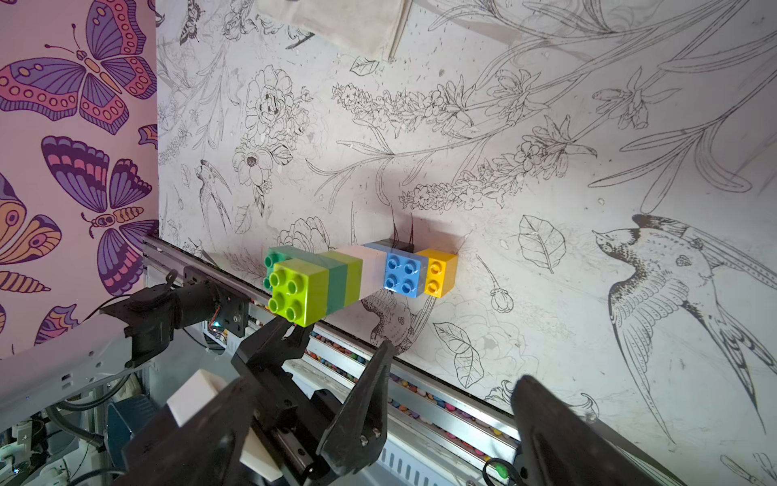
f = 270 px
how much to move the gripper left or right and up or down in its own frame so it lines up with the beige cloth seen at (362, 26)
24 mm to the left, then 147 mm up
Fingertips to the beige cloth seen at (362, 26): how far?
approx 334 mm
